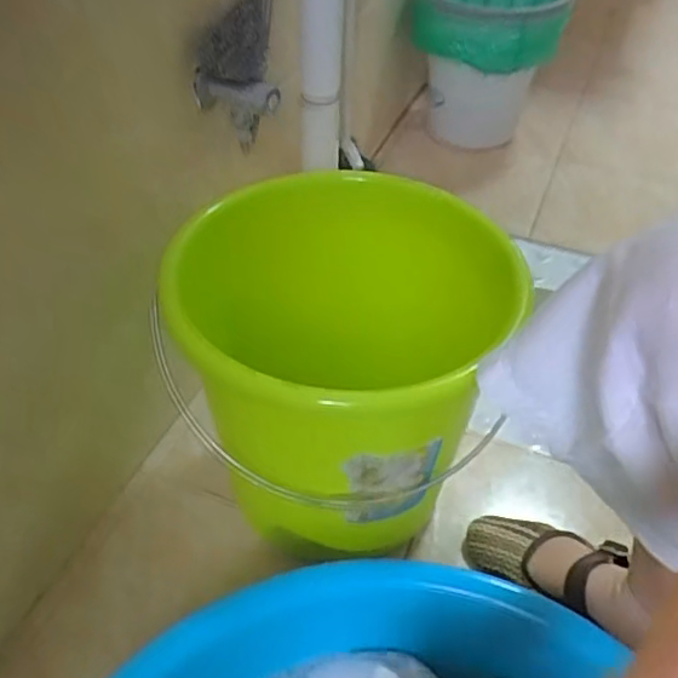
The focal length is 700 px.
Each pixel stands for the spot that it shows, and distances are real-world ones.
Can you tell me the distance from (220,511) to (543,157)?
0.931 m

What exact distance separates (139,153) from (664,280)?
48.8 cm

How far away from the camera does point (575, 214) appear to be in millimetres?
1273

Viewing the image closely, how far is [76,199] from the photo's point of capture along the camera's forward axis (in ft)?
2.020

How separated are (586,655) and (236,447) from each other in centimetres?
31.1

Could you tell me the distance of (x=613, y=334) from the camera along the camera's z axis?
1.231 feet

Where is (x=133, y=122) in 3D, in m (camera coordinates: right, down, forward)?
(-0.186, -0.196, 0.636)

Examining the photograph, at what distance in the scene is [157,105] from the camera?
0.655m

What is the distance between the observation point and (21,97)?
1.725 feet

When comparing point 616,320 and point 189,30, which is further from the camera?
point 189,30

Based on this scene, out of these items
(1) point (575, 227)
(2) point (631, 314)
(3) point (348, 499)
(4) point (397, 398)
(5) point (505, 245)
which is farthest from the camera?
(1) point (575, 227)

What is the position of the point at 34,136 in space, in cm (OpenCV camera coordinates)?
(-24.1, -16.0, 55.5)

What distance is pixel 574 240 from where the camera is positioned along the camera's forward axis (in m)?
1.277

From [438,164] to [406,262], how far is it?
62.3cm

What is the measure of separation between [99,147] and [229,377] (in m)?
0.255

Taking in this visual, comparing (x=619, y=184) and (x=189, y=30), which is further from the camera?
(x=619, y=184)

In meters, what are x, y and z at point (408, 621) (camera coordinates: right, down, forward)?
(0.055, 0.223, 0.554)

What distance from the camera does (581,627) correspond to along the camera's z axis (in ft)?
1.702

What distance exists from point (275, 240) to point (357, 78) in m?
0.621

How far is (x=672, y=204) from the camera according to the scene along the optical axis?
4.303 feet

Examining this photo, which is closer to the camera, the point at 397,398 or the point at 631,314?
the point at 631,314

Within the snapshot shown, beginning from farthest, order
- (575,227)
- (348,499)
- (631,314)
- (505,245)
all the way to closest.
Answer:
1. (575,227)
2. (505,245)
3. (348,499)
4. (631,314)

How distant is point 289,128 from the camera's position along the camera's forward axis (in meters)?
0.903
